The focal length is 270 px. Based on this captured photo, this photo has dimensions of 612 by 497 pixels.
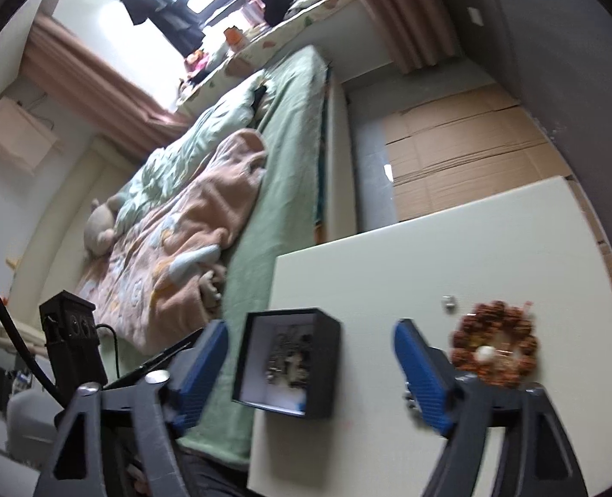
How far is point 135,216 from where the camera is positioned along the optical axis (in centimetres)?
107.6

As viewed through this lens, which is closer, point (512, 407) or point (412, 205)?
point (512, 407)

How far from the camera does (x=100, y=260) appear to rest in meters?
1.266

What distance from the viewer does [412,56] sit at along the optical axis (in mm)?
1100

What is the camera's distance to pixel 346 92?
149.1 cm

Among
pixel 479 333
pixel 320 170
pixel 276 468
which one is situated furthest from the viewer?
pixel 320 170

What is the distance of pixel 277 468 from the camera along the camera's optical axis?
0.239 metres

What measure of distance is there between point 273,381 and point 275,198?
352 mm

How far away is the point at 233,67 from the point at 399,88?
3.441 feet

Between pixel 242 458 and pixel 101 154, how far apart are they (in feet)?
8.635

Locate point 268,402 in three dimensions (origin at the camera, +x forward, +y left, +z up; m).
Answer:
(0.296, 0.049, -0.197)

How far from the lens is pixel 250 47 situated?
127.2 cm

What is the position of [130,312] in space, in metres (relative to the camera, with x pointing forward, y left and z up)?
(0.549, 0.445, -0.158)

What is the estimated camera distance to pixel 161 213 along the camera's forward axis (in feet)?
2.808

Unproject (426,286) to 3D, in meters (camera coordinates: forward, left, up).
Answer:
(0.266, -0.131, -0.041)

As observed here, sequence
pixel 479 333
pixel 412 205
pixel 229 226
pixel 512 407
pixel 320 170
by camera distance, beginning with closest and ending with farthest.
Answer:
pixel 512 407, pixel 479 333, pixel 229 226, pixel 320 170, pixel 412 205

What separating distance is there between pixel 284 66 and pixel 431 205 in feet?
3.317

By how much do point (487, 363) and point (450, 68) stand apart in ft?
5.266

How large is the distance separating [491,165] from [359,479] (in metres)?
0.957

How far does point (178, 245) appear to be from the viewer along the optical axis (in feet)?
1.696

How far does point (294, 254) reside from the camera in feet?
1.343

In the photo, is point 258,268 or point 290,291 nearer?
point 290,291

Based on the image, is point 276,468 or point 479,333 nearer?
point 479,333
